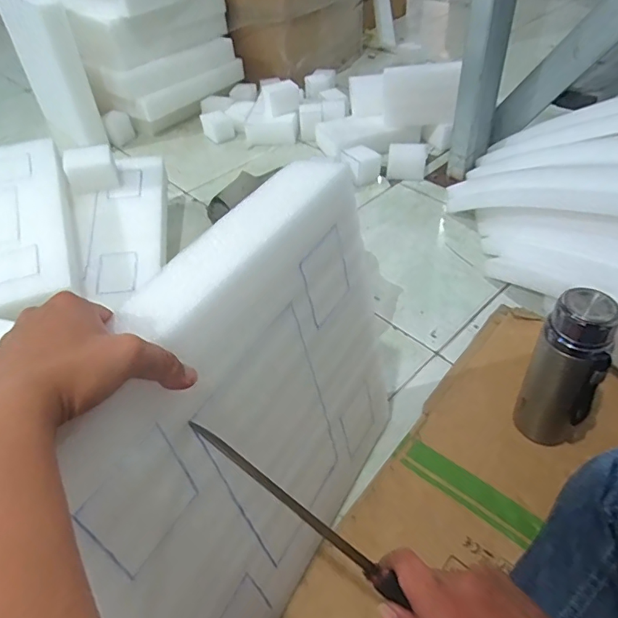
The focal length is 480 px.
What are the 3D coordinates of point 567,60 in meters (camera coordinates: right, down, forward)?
(0.556, -0.535, 1.006)

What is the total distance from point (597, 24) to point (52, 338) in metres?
1.11

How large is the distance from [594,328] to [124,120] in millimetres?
1465

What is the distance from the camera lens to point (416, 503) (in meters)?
0.67

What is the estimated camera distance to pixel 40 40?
129.8 cm

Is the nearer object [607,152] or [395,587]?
[395,587]

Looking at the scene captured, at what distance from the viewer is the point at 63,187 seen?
982mm

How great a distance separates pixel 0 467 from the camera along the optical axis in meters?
0.22

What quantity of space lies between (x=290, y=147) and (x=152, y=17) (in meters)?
0.57

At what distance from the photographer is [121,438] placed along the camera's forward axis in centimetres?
32.2

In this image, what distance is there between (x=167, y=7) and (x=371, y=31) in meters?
1.04

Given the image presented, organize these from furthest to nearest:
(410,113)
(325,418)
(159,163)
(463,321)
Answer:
(410,113)
(159,163)
(463,321)
(325,418)

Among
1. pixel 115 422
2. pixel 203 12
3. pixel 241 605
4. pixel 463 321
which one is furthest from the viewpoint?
pixel 203 12

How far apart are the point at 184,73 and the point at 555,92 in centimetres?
109.6

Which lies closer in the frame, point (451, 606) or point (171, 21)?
point (451, 606)

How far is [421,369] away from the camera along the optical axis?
83.0 cm

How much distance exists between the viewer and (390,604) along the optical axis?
0.36 meters

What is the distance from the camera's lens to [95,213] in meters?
1.00

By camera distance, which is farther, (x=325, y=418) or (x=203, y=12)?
(x=203, y=12)

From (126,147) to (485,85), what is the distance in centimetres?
109.1

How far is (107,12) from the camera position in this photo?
50.24 inches

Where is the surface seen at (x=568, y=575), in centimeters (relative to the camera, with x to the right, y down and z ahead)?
(24.2, 24.7, 47.2)

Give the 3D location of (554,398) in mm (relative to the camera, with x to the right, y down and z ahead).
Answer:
(321, 116, 643)
